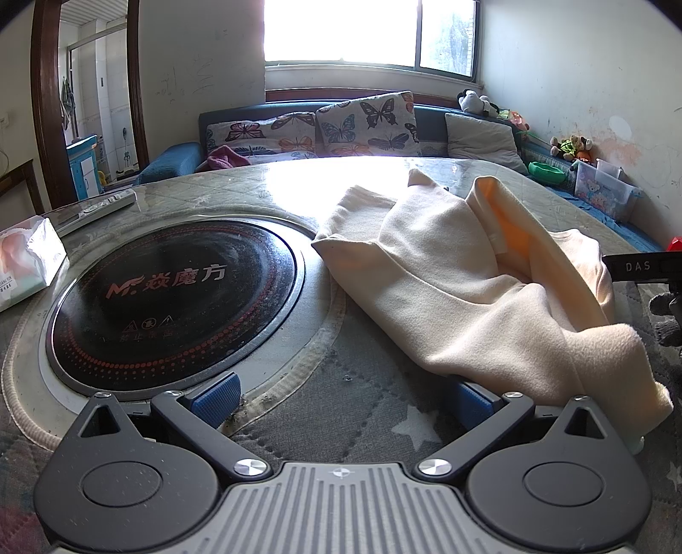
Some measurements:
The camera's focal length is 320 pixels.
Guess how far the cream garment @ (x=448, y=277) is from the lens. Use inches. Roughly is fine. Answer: ~8 in
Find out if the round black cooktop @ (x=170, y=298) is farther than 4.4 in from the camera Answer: Yes
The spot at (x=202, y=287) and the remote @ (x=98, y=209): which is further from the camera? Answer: The remote @ (x=98, y=209)
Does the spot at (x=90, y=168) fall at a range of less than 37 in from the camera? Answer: No
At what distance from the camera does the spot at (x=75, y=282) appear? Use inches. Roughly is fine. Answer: ~9 in
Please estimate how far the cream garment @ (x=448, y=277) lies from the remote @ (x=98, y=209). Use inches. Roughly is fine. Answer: ~19 in
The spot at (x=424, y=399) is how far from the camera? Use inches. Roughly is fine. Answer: ~6 in
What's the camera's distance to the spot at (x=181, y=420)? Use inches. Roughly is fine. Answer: ~3 in
